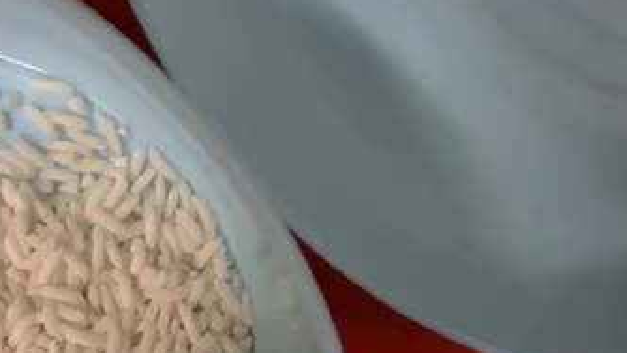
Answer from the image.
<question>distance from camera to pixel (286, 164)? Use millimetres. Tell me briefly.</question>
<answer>Pixel (286, 164) has a depth from the camera of 92 mm.</answer>
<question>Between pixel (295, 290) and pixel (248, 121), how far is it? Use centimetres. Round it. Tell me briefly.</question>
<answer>The Euclidean distance from pixel (248, 121) to pixel (295, 290) measures 3 cm.</answer>
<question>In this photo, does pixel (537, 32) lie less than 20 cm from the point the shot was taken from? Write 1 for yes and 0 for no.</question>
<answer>1</answer>
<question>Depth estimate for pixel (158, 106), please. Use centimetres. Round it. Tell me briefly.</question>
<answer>The camera sees pixel (158, 106) at a depth of 8 cm.</answer>
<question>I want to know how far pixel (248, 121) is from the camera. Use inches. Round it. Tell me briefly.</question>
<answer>The camera is separated from pixel (248, 121) by 4 in.</answer>
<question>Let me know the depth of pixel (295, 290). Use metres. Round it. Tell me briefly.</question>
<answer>In this image, the depth of pixel (295, 290) is roughly 0.08 m.</answer>
